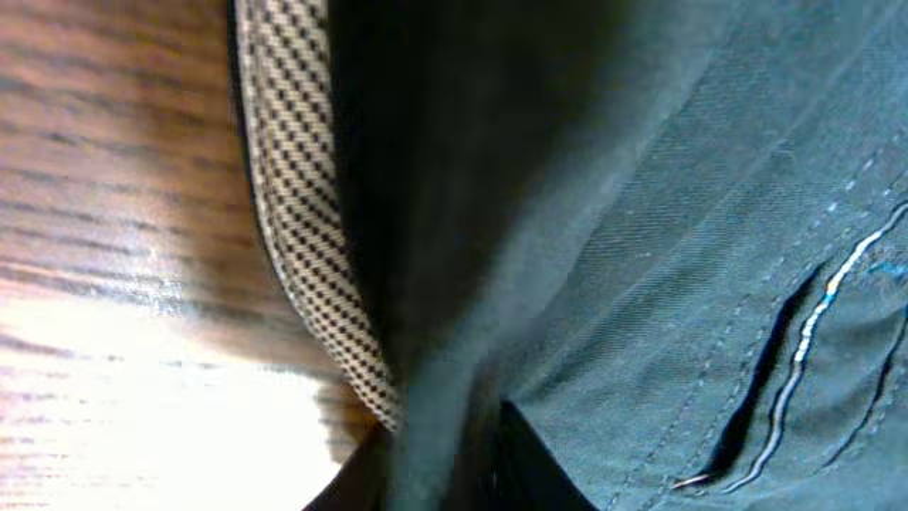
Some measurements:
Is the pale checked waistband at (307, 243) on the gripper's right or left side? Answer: left
